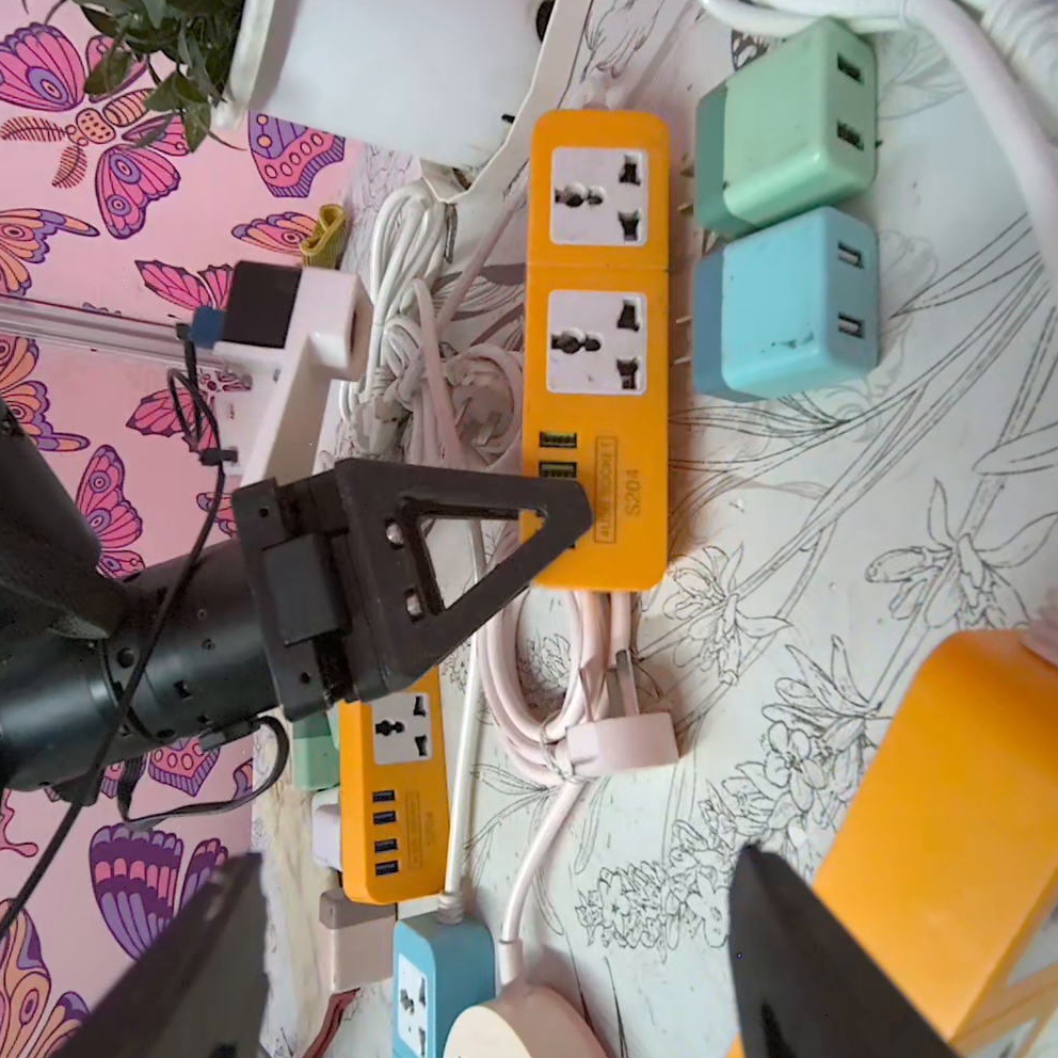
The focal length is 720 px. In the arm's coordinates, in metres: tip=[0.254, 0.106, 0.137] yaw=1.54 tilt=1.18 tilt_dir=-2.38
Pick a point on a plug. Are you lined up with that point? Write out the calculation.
Plug: pixel (787, 317)
Going straight down, the gripper lands at: (887, 836)
Offset right in the picture: about -0.025 m
Offset up in the picture: about 0.114 m
Picture right, in the arm's axes = (cos(yaw), sin(yaw)) = (cos(1.54), sin(1.54)) = (0.031, 1.000)
Picture up, in the arm's axes = (-sin(yaw), cos(yaw)) = (-1.000, 0.031)
Move = offset right * picture right + offset up * picture up = -0.025 * (0.031, 1.000) + 0.114 * (-1.000, 0.031) = (-0.115, -0.021) m
Target = tip + move = (0.254, 0.106) + (-0.115, -0.021) = (0.139, 0.085) m
Distance to move = sqrt((-0.115)^2 + (-0.021)^2) = 0.117 m
Lined up (within 0.02 m)? 0.117 >= 0.02, so no
